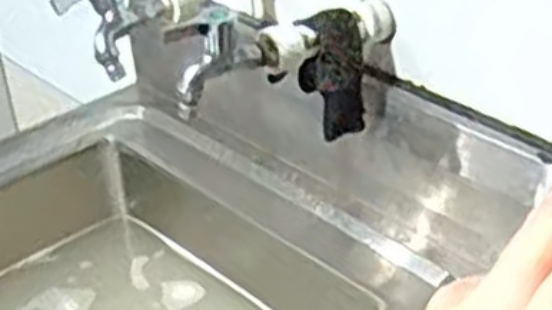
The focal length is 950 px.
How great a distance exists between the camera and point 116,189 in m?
1.169

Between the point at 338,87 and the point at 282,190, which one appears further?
the point at 282,190

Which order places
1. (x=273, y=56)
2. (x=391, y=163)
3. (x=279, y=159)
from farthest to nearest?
(x=279, y=159) → (x=391, y=163) → (x=273, y=56)

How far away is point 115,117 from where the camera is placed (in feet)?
3.825

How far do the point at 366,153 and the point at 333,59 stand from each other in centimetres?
11.9

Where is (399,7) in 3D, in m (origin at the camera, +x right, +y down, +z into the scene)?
(0.116, -0.139, 0.893)

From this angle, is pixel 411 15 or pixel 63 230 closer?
pixel 411 15

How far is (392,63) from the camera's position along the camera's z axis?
3.028 ft

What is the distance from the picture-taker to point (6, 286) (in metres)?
1.068

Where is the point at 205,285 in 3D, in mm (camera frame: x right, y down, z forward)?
(-79, 144, 1059)

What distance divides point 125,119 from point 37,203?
0.149 m

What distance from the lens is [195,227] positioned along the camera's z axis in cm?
107.7

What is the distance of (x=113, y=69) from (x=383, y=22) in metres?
0.254

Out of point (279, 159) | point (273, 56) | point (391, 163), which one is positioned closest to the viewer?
point (273, 56)

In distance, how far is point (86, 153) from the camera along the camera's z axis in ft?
3.711

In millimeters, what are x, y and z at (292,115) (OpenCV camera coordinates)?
(17, -42, 989)

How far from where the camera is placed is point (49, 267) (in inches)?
43.11

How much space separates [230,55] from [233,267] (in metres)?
0.311

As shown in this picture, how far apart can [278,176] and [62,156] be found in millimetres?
276

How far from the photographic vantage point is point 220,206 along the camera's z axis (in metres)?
1.056

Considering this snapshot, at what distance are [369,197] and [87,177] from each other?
0.369m

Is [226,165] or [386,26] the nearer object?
[386,26]

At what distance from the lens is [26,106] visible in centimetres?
183.6
